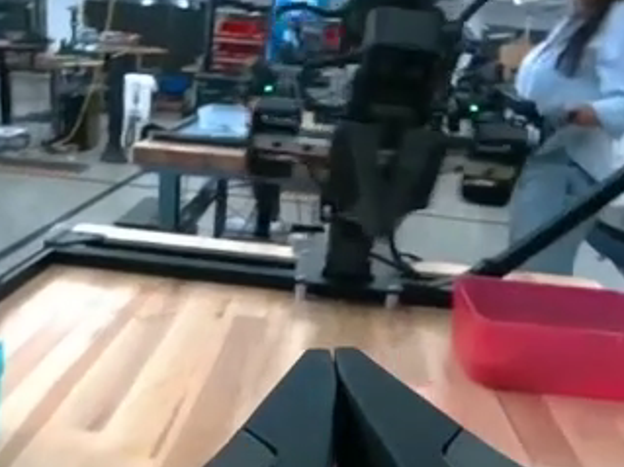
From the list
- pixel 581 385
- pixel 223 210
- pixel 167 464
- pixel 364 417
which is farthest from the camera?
pixel 223 210

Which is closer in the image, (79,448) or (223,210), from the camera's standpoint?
(79,448)

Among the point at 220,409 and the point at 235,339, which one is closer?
the point at 220,409

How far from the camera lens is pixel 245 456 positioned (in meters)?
0.066

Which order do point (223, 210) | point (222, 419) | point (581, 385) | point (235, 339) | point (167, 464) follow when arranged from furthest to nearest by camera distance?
point (223, 210)
point (235, 339)
point (581, 385)
point (222, 419)
point (167, 464)

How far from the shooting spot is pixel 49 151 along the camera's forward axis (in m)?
5.638

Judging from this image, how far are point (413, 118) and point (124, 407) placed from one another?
0.306m

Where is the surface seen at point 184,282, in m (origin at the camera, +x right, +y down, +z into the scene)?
(-0.155, 0.060, 0.761)

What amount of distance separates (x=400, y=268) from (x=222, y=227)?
195.7 centimetres

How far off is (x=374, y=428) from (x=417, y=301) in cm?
69.9

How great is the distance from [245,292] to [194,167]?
1.133 metres

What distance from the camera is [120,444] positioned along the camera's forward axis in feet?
1.426

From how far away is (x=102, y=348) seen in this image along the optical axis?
1.873 feet

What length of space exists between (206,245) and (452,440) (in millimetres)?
811

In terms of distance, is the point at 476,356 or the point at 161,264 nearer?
the point at 476,356

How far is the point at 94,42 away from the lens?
5115 mm

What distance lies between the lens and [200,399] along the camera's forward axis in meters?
0.506

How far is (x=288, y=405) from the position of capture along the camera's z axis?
8.1 centimetres

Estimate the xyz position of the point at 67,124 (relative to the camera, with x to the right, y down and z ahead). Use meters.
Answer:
(-2.207, -0.983, 5.652)

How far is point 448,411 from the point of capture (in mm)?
529

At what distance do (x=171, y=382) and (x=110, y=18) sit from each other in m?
5.118

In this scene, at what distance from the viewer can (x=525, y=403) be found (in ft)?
1.818

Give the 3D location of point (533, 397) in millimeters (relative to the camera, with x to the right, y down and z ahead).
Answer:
(197, 147, 567)
